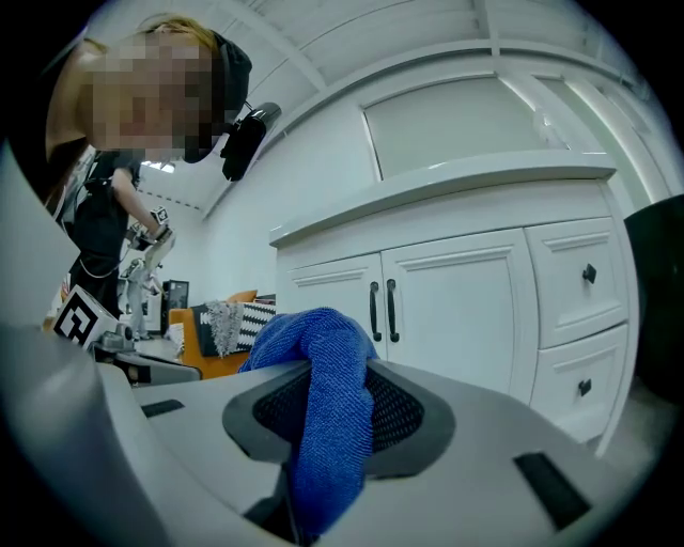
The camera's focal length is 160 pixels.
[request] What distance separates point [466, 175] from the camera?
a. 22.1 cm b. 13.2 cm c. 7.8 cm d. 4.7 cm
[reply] a
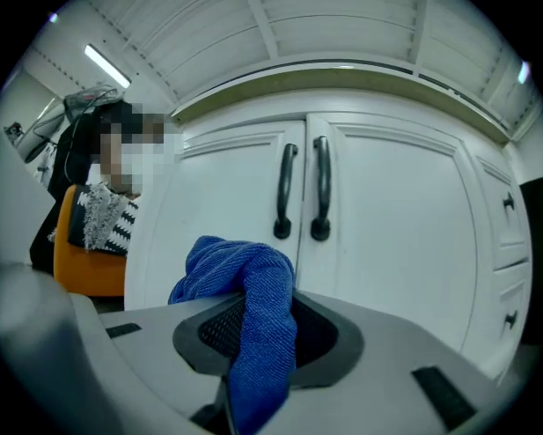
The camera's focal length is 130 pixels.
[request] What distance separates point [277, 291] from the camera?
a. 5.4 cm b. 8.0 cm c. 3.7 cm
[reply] b
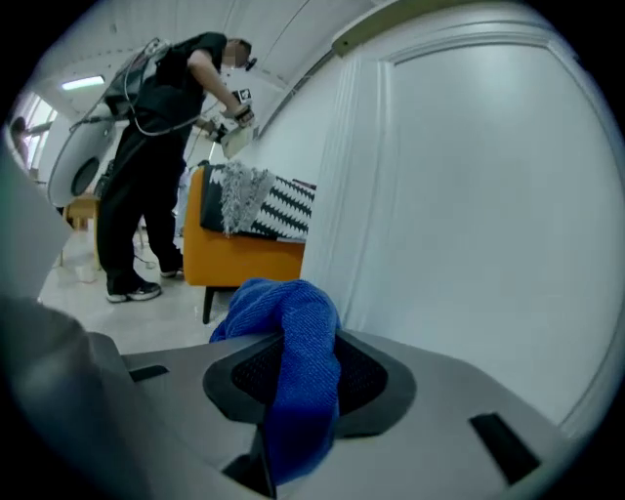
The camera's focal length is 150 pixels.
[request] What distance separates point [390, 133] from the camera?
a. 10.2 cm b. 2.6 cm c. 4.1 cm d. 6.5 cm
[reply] a
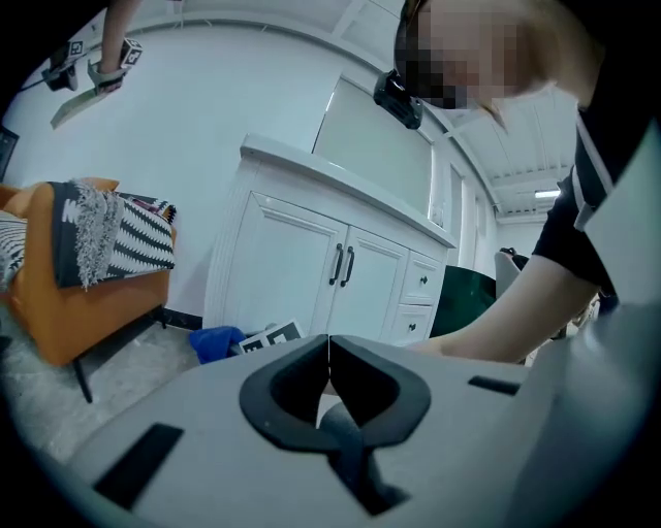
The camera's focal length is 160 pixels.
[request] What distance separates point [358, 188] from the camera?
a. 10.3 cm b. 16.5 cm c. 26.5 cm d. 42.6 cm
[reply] d
